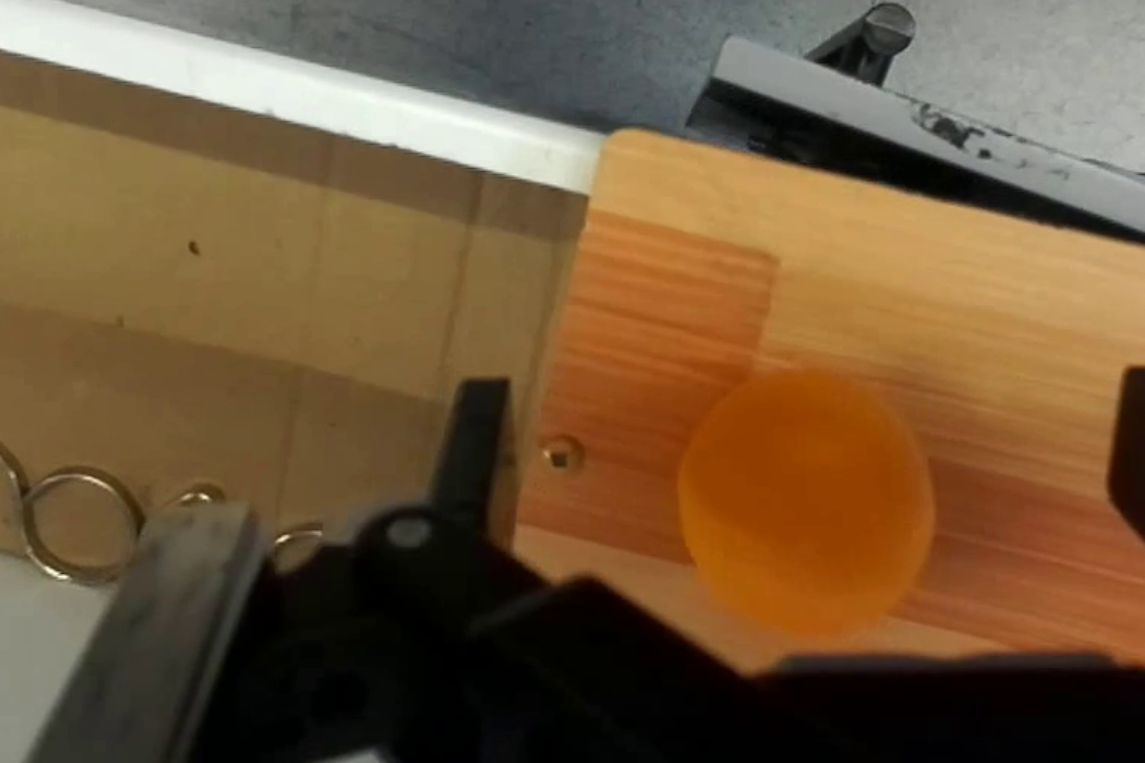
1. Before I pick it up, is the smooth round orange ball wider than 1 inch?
yes
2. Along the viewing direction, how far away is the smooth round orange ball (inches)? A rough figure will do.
8 inches
